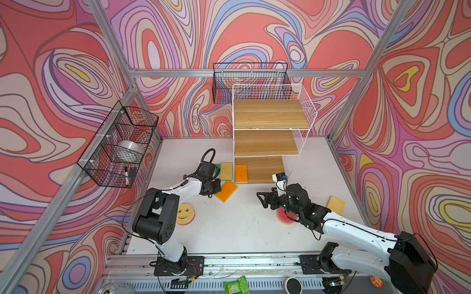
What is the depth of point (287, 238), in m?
0.829
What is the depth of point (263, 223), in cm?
86.3
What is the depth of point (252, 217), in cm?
88.3
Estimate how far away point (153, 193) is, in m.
0.487
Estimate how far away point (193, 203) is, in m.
0.935
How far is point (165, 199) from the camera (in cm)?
48.0
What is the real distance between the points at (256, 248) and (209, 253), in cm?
20.8
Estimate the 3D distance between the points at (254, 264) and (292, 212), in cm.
29.5
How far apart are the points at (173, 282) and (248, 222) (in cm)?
38.5
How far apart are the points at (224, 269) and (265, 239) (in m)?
0.213
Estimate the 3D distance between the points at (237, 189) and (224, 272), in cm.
38.2
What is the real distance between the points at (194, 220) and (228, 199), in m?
0.197
